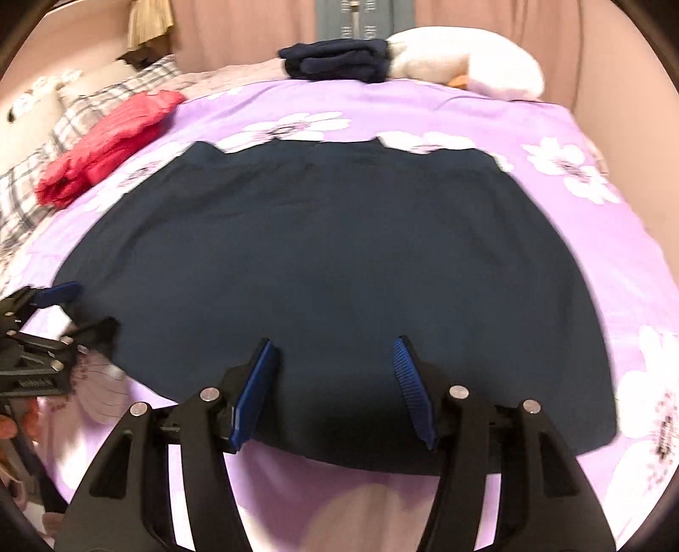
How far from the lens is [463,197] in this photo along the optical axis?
0.203 meters

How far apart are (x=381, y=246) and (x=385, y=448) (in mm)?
124

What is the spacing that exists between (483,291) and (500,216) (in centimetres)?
8.5

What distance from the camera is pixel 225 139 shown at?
45.0cm

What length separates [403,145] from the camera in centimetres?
35.5

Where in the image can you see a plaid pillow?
[55,145]

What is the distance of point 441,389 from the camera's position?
7.7cm

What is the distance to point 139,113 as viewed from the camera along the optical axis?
0.487 meters

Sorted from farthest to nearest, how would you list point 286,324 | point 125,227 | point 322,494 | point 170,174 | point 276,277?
point 170,174 > point 125,227 > point 276,277 > point 286,324 > point 322,494

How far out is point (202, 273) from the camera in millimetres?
172

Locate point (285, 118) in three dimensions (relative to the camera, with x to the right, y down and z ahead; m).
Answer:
(-0.112, -0.351, 0.498)

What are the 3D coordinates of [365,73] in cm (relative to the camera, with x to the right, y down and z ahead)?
(6.9, -48.9, 48.8)

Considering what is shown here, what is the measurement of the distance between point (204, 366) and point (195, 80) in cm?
136.8

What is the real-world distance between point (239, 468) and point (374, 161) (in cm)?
29.5

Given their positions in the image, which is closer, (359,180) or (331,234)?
(331,234)

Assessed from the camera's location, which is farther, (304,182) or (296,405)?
(304,182)

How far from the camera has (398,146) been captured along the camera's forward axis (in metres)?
0.352

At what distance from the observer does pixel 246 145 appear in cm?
40.6
